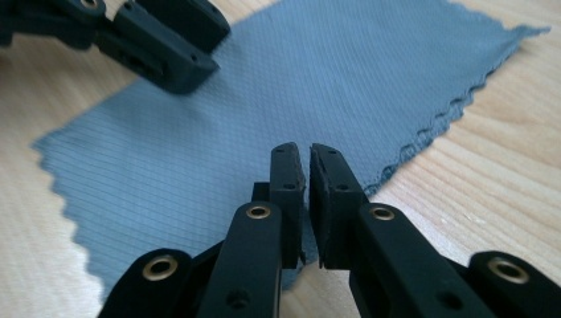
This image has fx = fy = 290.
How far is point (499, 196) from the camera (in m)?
0.12
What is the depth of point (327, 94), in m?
0.15
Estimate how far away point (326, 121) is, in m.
0.14
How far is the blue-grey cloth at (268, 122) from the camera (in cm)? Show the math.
True size ≈ 25.5 cm
Edge pixels: (65, 212), (497, 22)
Apparent size = √((497 − 65)² + (212 − 22)²) = 472 px
Depth = focal length × true size ÷ apparent size = 290 × 25.5 ÷ 472 = 15.7 cm
